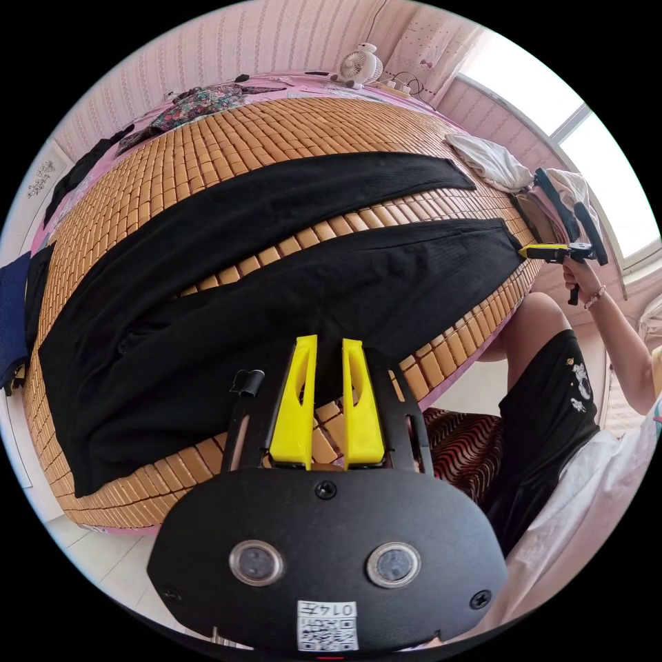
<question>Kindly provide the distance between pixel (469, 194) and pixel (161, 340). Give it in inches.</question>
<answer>23.6 inches</answer>
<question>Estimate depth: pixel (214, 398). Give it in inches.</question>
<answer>5.9 inches</answer>
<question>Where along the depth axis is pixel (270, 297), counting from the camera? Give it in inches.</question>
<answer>6.7 inches</answer>
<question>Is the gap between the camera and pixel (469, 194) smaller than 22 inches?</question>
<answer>Yes</answer>
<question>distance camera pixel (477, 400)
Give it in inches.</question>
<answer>34.0 inches</answer>
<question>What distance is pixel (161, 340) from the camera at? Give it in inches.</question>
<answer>5.5 inches</answer>
